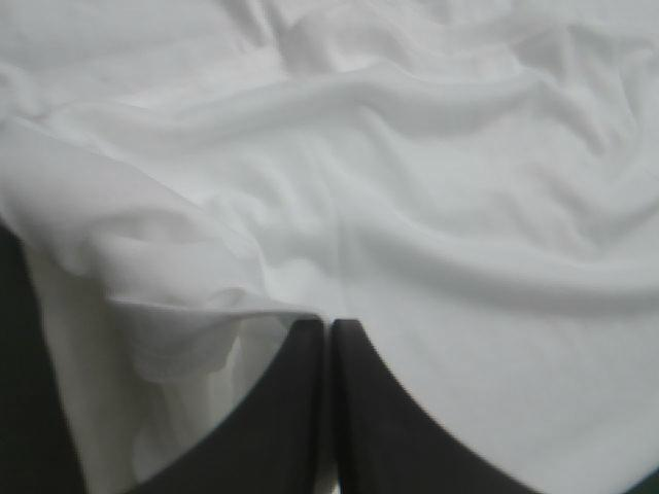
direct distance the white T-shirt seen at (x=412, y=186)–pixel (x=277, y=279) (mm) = 92
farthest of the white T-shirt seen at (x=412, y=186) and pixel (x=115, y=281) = white T-shirt seen at (x=412, y=186)
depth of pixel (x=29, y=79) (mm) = 214
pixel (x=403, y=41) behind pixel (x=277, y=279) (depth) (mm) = 62
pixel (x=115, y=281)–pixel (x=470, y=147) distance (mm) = 205
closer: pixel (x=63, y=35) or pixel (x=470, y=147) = pixel (x=63, y=35)
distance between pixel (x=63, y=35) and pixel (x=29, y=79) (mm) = 26
